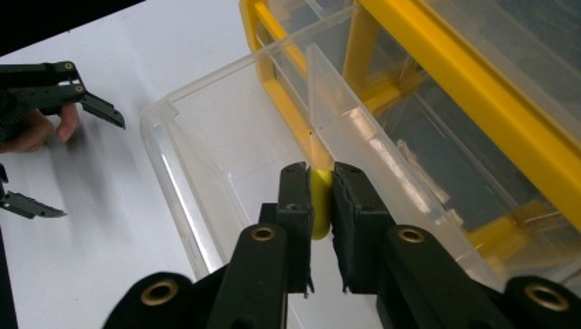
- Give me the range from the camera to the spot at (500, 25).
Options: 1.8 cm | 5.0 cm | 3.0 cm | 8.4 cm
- 8.4 cm
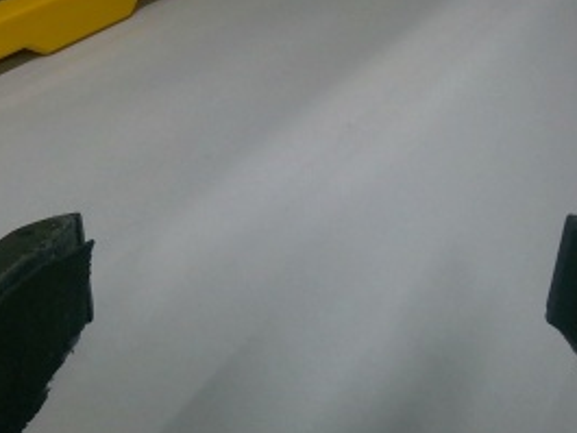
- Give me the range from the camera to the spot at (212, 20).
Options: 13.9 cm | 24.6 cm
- 24.6 cm
